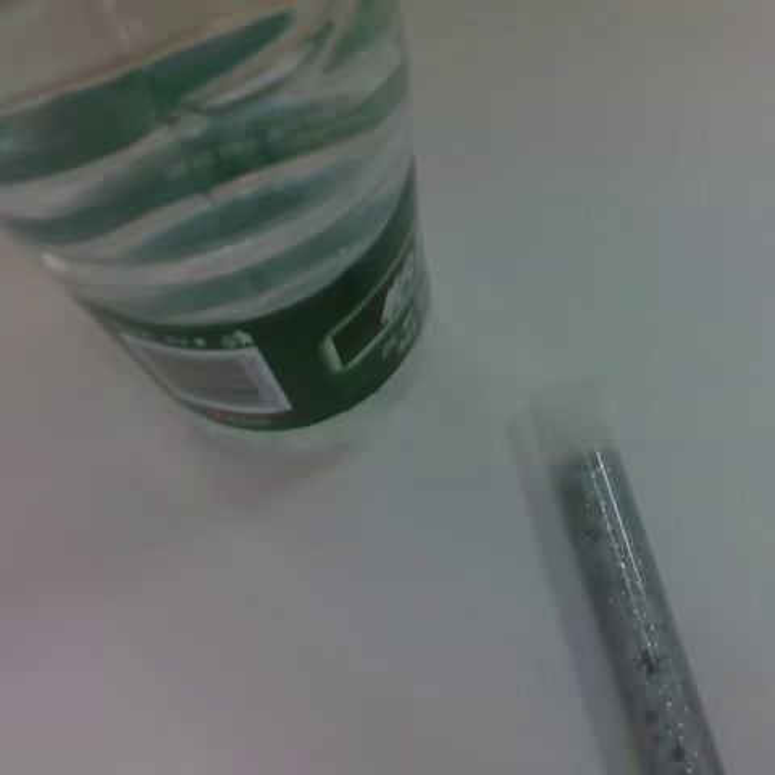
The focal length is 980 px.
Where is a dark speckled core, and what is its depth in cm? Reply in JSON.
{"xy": [607, 533], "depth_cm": 20.8}
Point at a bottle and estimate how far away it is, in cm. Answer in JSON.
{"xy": [205, 154], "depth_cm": 11.3}
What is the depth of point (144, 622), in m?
0.20
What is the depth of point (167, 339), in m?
0.14
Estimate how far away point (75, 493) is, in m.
0.21
